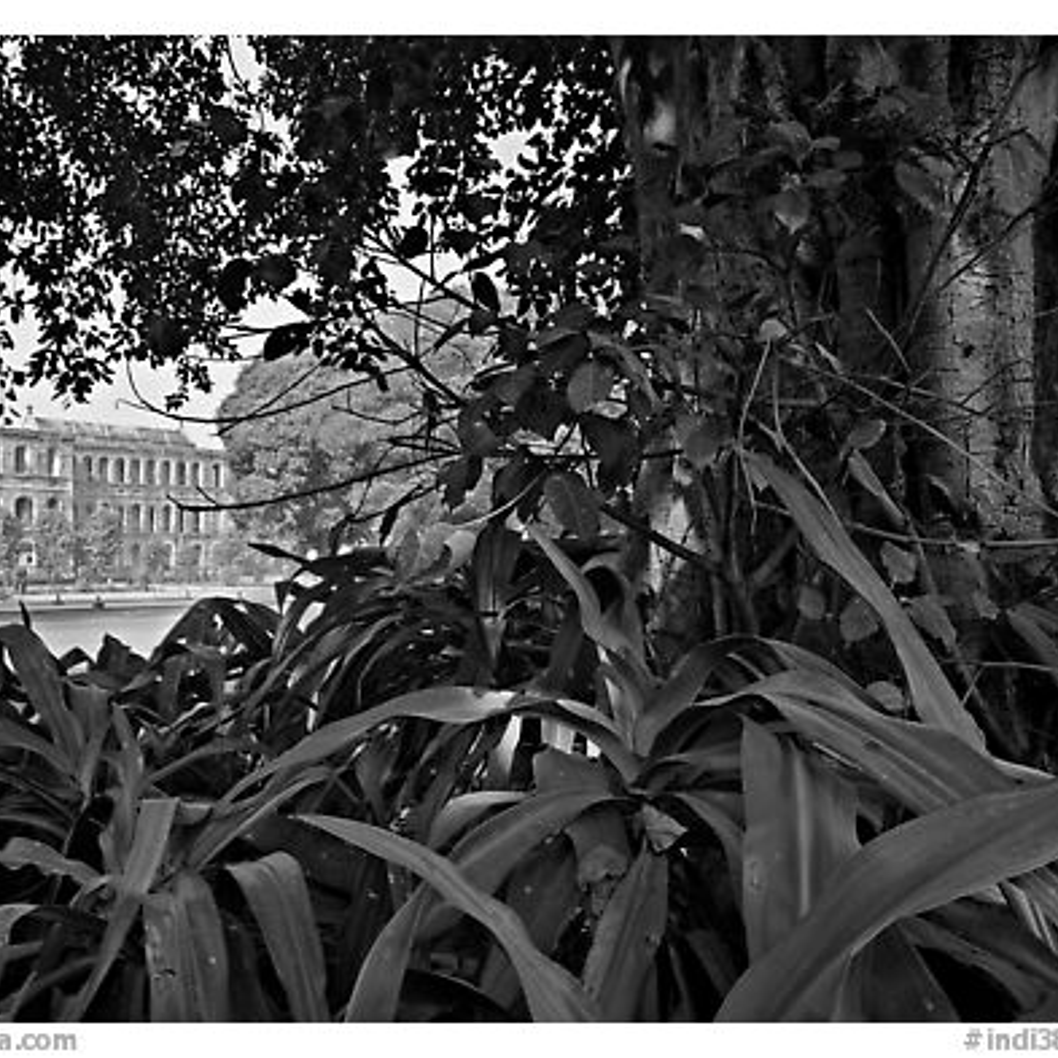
lens-to-tree trunk at (981, 281) distance ... 3.94 m
sensor-to-point at (25, 434) distance ... 5.06 m
farther of the point at (74, 378) and the point at (687, 98) ... the point at (74, 378)
distance from camera to the point at (1013, 321) ... 3.94 m
Distance (the point at (687, 98), the tree trunk at (981, 281)) ... 1.01 m
measured distance the point at (1013, 321) to the point at (25, 434) ... 3.17 m
